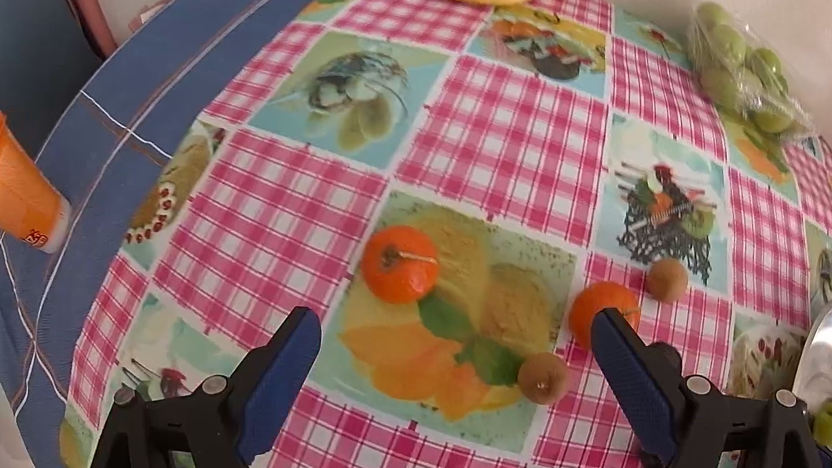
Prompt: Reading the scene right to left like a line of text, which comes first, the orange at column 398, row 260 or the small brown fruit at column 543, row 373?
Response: the small brown fruit

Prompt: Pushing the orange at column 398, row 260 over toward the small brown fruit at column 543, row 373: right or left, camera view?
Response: right

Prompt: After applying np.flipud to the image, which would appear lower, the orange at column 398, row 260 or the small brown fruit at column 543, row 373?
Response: the orange

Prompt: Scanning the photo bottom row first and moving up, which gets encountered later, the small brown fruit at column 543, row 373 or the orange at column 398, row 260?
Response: the orange

